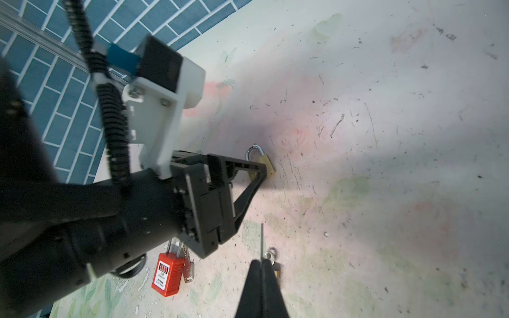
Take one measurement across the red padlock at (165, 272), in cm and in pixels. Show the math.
Real size: about 4.2 cm
Endpoints: (155, 270), (181, 277)
Apparent size = sqrt((181 - 155)^2 + (277 - 270)^2) = 27 px
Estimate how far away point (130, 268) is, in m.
0.136
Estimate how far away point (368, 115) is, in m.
0.190
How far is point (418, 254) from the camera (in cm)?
14.2
